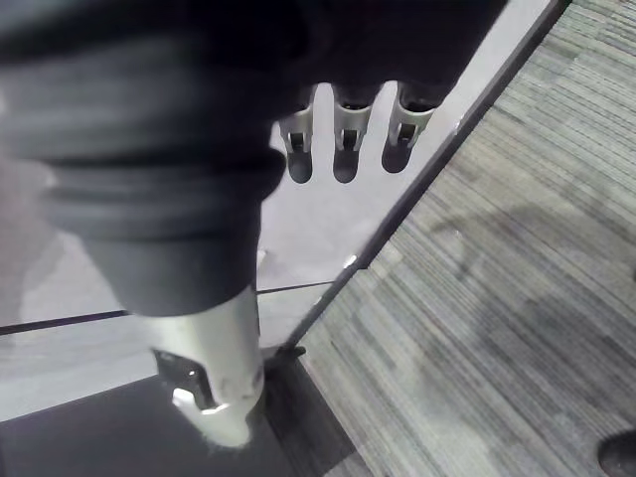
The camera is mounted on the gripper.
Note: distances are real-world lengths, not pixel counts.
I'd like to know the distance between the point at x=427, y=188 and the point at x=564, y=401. 47.7 centimetres.
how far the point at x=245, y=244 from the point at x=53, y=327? 36.6 centimetres.
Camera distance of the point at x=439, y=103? 11.6 centimetres.
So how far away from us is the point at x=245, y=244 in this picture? 6.1 centimetres.
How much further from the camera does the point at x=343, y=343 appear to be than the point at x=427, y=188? 14.3 centimetres.
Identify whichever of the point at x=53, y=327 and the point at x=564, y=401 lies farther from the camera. The point at x=564, y=401.
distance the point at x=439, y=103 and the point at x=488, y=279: 59.2 centimetres.
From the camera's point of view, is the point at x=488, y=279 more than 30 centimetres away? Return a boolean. True
